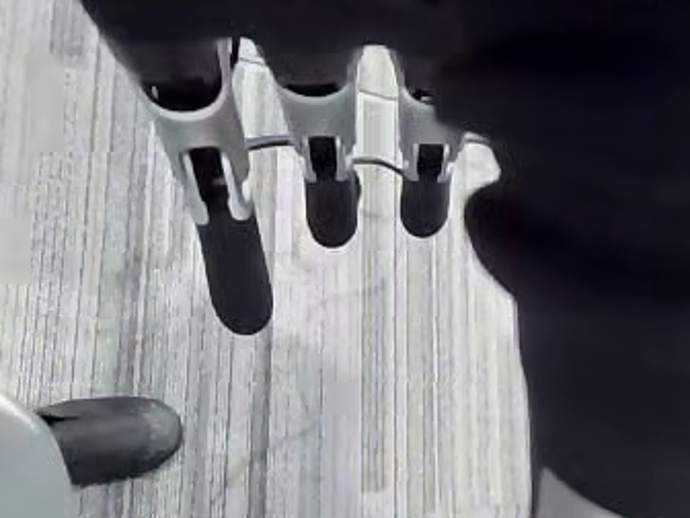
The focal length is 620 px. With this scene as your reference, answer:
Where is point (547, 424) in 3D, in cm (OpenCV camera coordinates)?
(2.2, 1.8, 6.5)

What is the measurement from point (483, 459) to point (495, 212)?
0.652 meters

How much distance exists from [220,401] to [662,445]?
57.5cm

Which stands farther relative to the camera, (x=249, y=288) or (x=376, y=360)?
(x=376, y=360)

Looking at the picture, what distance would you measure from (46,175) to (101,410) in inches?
8.63

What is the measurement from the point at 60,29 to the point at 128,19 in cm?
62.3

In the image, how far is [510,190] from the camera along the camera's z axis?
0.198 ft

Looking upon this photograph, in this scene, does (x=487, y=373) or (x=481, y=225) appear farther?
(x=487, y=373)

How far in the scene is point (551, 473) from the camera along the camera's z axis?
0.225ft

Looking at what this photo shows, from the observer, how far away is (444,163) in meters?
0.163

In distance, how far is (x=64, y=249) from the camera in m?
0.595

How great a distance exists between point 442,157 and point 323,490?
517mm

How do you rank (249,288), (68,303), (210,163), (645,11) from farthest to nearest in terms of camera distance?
(68,303) > (249,288) > (210,163) > (645,11)

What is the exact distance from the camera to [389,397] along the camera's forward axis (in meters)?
0.644

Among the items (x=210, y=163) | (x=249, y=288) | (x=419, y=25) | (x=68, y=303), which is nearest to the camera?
(x=419, y=25)

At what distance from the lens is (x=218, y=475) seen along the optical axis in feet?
1.916

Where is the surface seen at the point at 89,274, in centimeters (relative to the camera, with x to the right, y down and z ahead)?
(-23.0, 1.6, 59.5)

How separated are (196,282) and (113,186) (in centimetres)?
11.6

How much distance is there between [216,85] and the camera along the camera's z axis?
0.390 ft

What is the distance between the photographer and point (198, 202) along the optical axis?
14.6 centimetres

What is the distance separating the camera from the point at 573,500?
64mm

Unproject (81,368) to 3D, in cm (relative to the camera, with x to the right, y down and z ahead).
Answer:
(-23.2, 9.9, 57.5)

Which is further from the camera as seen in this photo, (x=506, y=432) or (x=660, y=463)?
(x=506, y=432)
